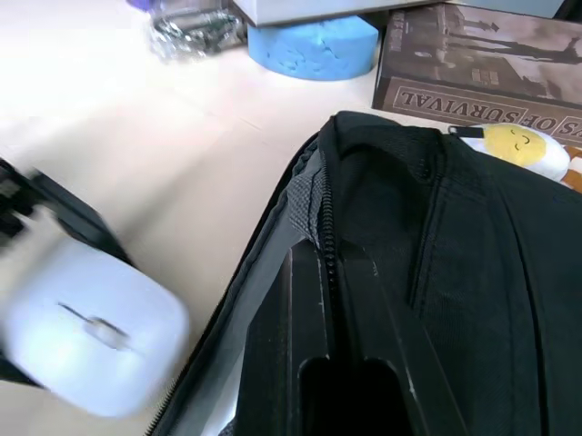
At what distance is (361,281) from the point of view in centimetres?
7.1

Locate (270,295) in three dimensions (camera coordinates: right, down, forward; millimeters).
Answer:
(-4, 16, 70)

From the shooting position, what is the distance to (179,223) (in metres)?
0.25

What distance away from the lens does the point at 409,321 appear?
0.06 metres

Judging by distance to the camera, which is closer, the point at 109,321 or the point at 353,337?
the point at 353,337

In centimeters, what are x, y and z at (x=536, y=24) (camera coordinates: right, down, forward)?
(27.2, -21.3, 39.7)

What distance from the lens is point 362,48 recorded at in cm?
36.2

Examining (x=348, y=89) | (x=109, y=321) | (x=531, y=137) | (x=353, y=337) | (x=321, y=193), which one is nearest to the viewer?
(x=353, y=337)

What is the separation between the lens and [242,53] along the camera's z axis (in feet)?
1.27

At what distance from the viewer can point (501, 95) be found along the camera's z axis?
0.32 meters

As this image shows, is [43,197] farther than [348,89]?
No

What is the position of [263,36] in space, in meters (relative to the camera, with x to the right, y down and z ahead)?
(-0.029, -0.177, 0.354)

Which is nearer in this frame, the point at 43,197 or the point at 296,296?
the point at 296,296

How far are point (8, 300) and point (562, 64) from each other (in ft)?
1.55

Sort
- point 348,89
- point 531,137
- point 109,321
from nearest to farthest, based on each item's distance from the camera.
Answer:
point 109,321 → point 531,137 → point 348,89

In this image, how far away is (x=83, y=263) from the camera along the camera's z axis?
16.5cm

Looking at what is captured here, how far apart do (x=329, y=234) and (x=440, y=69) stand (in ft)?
1.02

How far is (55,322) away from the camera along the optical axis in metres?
0.15

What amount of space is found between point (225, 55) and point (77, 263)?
292 millimetres

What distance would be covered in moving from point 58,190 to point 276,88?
236 mm

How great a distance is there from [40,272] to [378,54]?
37.0cm

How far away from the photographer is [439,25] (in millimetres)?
385

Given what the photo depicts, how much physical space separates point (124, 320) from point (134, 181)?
150mm
